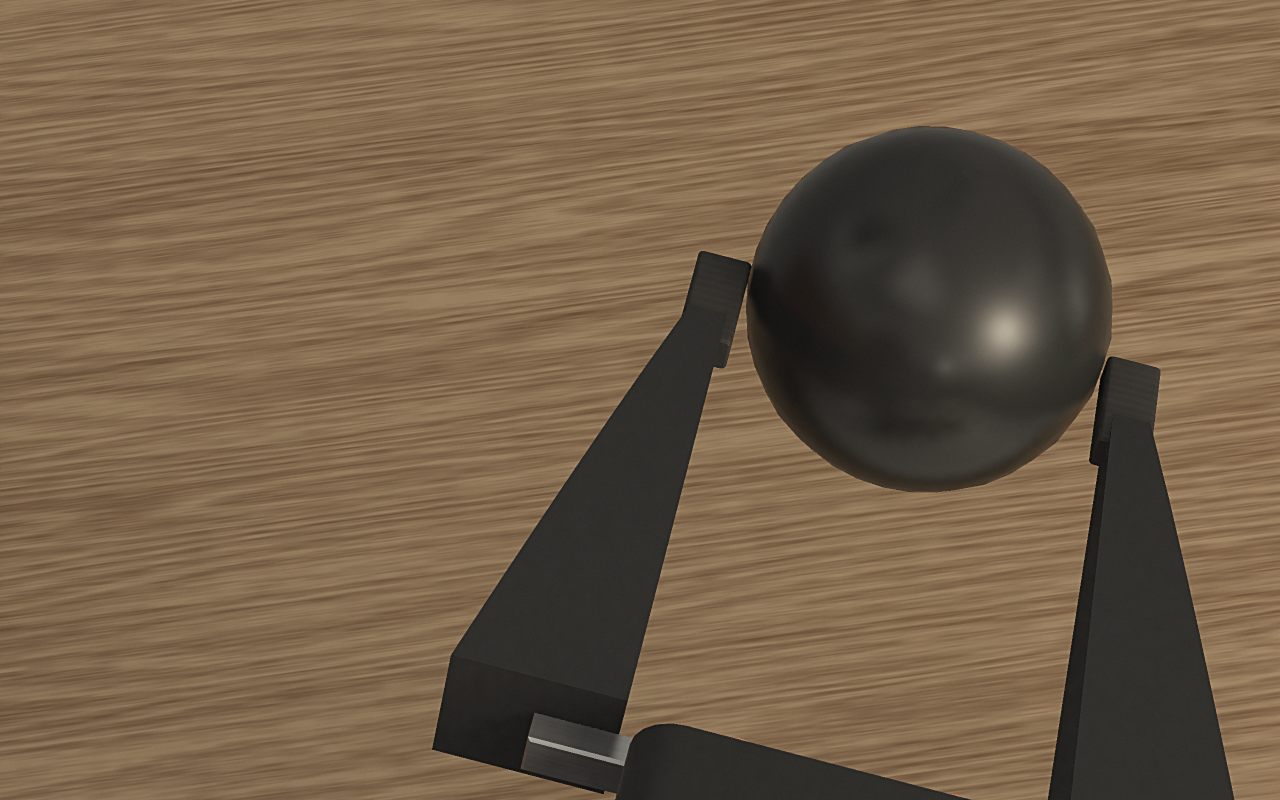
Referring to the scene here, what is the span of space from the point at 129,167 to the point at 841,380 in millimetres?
2023

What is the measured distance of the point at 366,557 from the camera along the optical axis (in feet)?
7.546

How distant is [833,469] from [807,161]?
0.993ft

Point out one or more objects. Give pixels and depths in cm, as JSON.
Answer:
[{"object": "ball", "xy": [929, 309], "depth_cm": 59.9}]

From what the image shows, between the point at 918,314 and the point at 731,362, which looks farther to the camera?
the point at 731,362

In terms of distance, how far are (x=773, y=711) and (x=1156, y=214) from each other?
0.515 meters

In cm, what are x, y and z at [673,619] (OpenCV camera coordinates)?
(2.2, 14.2, 224.4)

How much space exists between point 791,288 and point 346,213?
1935 millimetres

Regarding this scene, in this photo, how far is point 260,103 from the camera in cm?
261.8

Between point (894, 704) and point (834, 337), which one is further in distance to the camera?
point (894, 704)

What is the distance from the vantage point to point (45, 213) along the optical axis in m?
2.552

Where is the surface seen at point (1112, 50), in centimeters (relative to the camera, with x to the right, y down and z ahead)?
(35.3, -26.1, 258.7)

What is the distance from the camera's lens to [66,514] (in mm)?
2346

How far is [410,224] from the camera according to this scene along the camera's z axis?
8.252 feet

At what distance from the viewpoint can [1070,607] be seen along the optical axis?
222.6 centimetres

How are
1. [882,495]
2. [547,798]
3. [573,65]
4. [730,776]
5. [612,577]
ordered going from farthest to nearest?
[573,65] → [882,495] → [547,798] → [612,577] → [730,776]

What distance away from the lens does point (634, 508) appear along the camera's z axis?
1.881 feet

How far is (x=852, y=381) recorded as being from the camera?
60.6 cm
